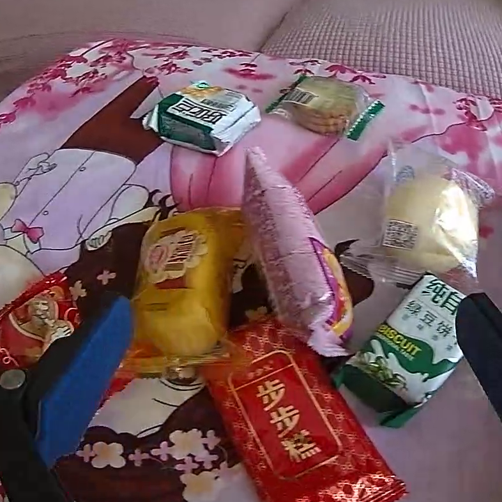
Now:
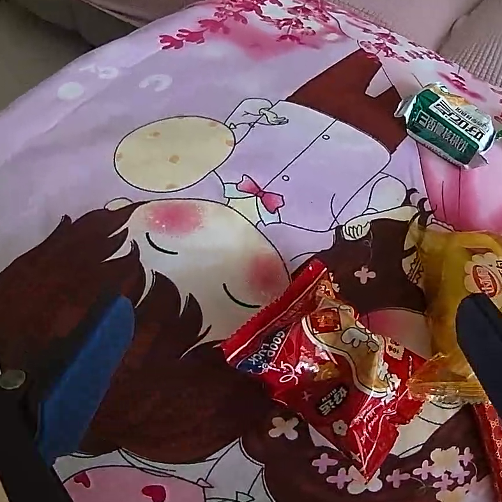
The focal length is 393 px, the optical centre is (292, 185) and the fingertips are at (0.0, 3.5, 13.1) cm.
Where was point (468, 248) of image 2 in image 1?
[164, 231]
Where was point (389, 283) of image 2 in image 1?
[128, 280]
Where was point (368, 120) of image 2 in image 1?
[123, 141]
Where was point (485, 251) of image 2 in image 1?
[178, 230]
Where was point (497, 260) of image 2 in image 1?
[184, 235]
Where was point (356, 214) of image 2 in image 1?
[98, 227]
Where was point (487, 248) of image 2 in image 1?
[182, 227]
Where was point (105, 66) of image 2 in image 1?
out of view
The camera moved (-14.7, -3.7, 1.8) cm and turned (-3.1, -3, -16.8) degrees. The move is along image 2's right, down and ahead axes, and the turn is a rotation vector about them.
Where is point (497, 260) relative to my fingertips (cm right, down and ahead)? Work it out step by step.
In image 1: (184, 235)
Lens distortion: too large to triangulate
Estimated depth ≈ 17.2 cm
Right of the camera ≈ 10.1 cm
Down from the camera ≈ 3.7 cm
From the fingertips = (right, down, depth) − fingertips = (10.1, 3.7, 17.2) − (0.0, 3.5, 13.1) = (10.1, 0.2, 4.1) cm
Would the fingertips close on that exact spot? no
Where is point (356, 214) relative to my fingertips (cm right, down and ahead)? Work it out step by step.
In image 1: (98, 227)
Lens distortion: too large to triangulate
Estimated depth ≈ 21.8 cm
Right of the camera = (x − centre x) × depth ÷ focal length = (356 − 292) × 21.8 ÷ 393 = 3.6 cm
Down from the camera = (y − centre y) × depth ÷ focal length = (214 − 185) × 21.8 ÷ 393 = 1.6 cm
From the fingertips = (right, down, depth) − fingertips = (3.6, 1.6, 21.8) − (0.0, 3.5, 13.1) = (3.6, -1.9, 8.7) cm
Would the fingertips close on that exact spot? no
